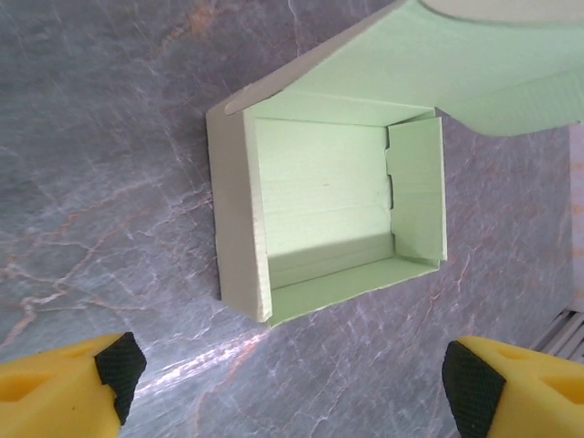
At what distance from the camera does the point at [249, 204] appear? 0.16 m
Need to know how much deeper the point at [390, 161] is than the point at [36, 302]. 0.12 m
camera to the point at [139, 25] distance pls 0.16 m
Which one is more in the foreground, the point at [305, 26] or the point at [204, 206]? The point at [204, 206]
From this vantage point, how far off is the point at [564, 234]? 0.52 m
